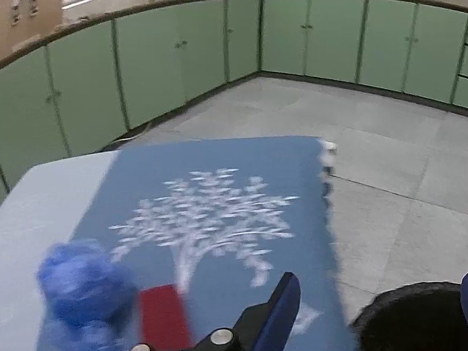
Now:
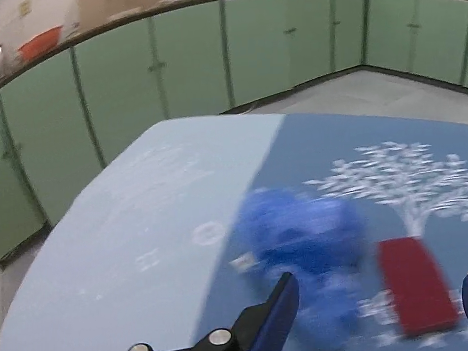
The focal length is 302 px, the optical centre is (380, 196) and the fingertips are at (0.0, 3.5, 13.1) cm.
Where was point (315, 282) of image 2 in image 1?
[75, 335]
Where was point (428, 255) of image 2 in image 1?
[182, 304]
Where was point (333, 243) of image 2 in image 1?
[81, 301]
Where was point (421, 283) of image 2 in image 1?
[167, 335]
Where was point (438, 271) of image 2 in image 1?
[187, 321]
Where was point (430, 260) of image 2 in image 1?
[182, 310]
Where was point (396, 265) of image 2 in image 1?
[150, 316]
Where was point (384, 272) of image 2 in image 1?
[143, 322]
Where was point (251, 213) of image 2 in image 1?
[42, 271]
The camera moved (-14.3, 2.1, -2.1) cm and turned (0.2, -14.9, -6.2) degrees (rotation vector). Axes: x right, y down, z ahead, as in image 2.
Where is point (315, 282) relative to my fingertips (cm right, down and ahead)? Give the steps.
Same point in image 1: (75, 335)
Lens distortion: too large to triangulate
Estimated depth ≈ 17.2 cm
Right of the camera ≈ -3.9 cm
Down from the camera ≈ 5.1 cm
Offset = (right, down, depth) − fingertips = (-3.9, 5.1, 17.2) − (0.0, 3.5, 13.1) = (-3.9, 1.6, 4.1) cm
Is that point where the fingertips would close? no
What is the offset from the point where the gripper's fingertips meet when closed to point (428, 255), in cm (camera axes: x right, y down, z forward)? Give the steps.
Same point in image 1: (182, 304)
Lens distortion: too large to triangulate
Estimated depth ≈ 23.1 cm
Right of the camera = (x − centre x) × depth / focal length = (428 − 380) × 23.1 / 302 = 3.7 cm
Down from the camera = (y − centre y) × depth / focal length = (255 − 196) × 23.1 / 302 = 4.5 cm
Offset = (right, down, depth) − fingertips = (3.7, 4.5, 23.1) − (0.0, 3.5, 13.1) = (3.7, 1.0, 10.0) cm
Is that point where the fingertips would close? no
